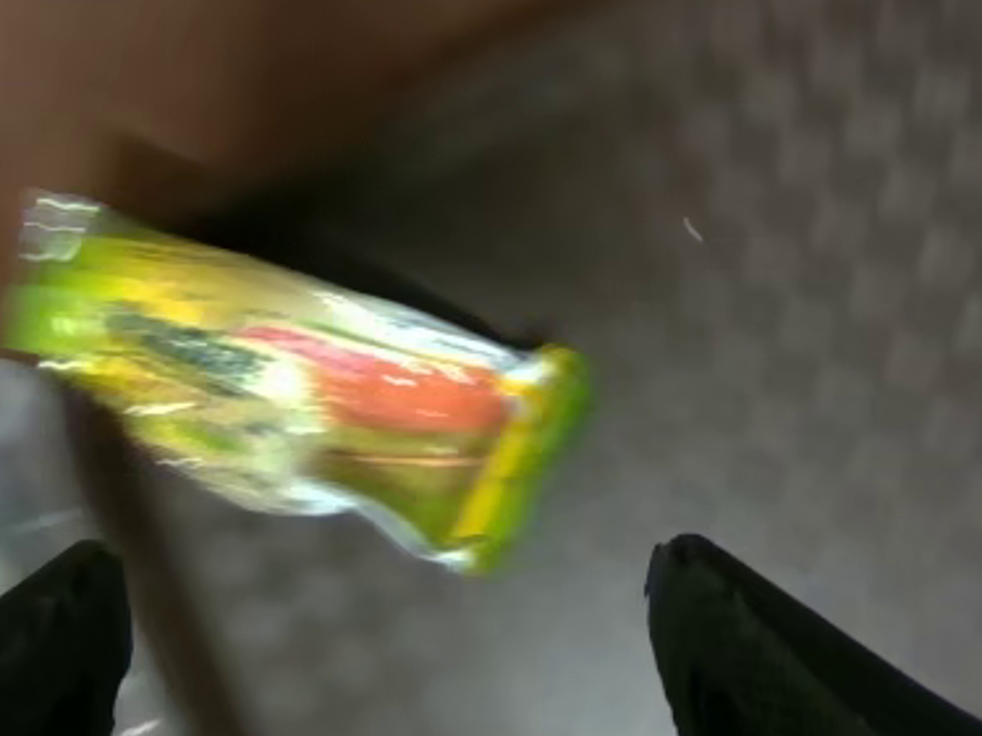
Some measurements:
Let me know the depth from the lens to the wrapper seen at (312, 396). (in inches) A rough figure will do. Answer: Approximately 8in.
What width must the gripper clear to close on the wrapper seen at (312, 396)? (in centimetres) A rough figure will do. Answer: Approximately 6cm.
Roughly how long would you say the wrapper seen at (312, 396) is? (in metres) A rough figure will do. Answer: Approximately 0.15m.
